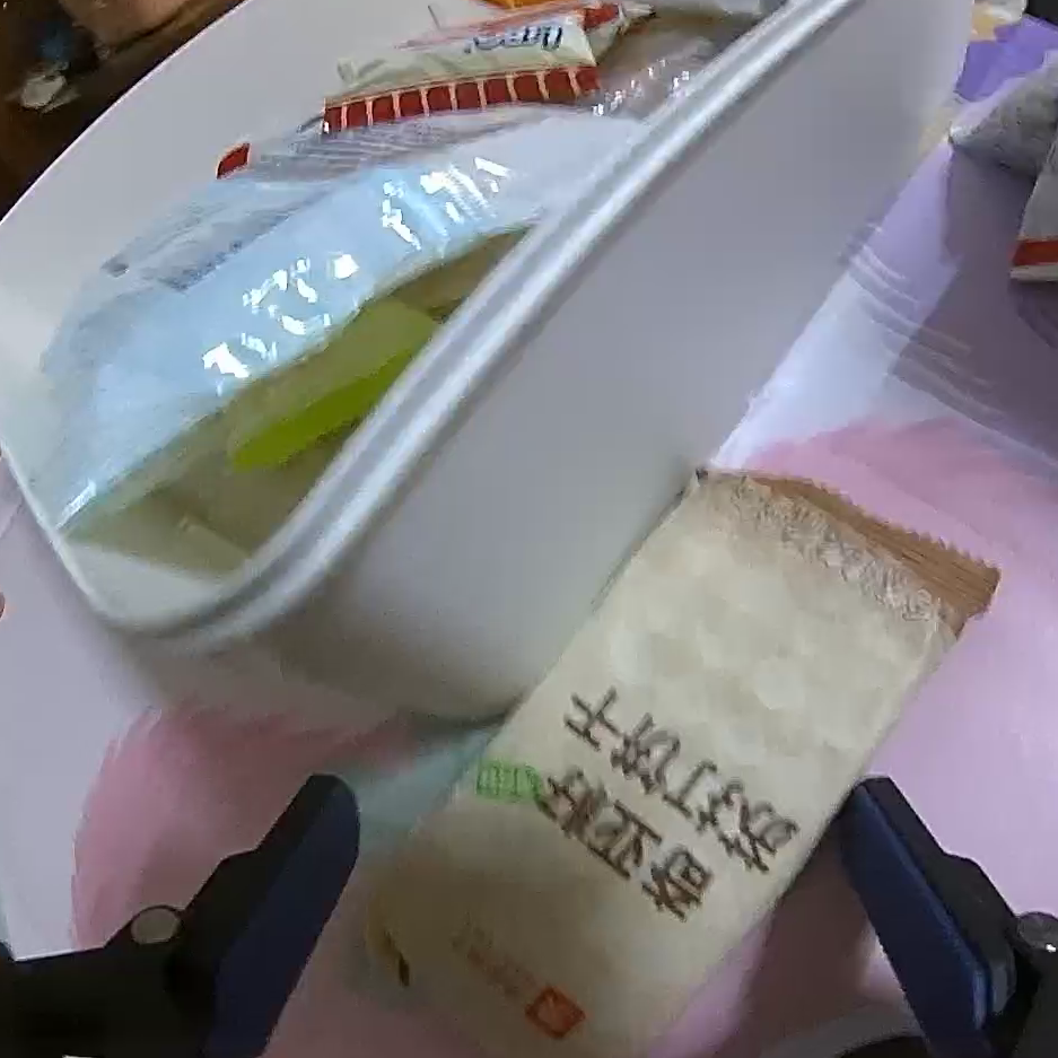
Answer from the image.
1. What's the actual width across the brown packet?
5.6 centimetres or so.
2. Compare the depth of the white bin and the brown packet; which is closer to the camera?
Should be the white bin.
